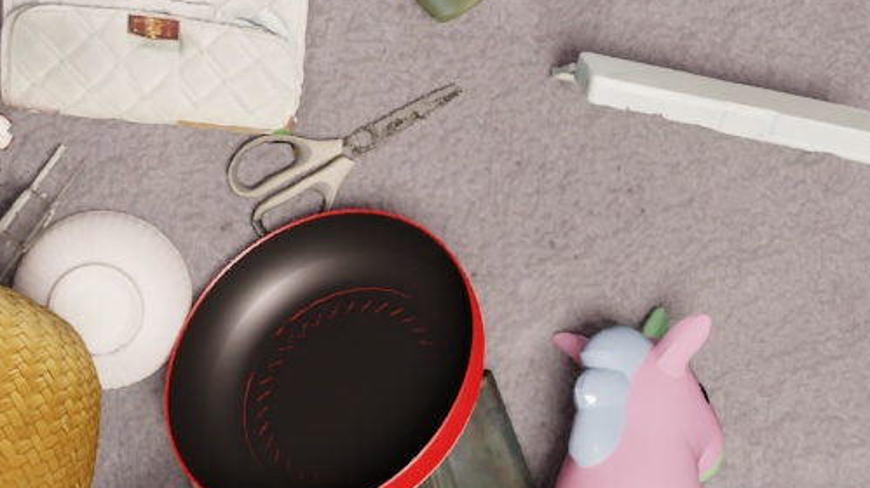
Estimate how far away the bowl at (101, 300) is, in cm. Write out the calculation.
Edges: (48, 225), (167, 357)
Actual size ≈ 11.4 cm
Size in the image = √((167 - 48)² + (357 - 225)²) = 178 px
Focal length ≈ 1600 px
Depth = focal length · actual size / size in the image = 1600 · 11.4 / 178 = 102.5 cm
